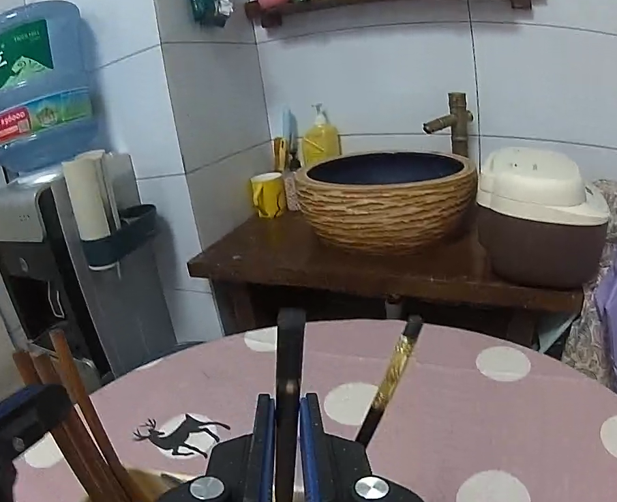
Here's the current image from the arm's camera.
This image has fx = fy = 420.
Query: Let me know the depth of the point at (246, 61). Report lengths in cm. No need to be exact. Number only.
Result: 107
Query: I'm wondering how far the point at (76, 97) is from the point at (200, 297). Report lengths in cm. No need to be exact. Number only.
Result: 58
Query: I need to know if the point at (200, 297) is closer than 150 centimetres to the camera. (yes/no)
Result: yes
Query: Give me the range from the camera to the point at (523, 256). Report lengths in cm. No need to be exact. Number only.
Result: 60
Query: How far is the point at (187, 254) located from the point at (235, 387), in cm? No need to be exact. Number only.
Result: 55
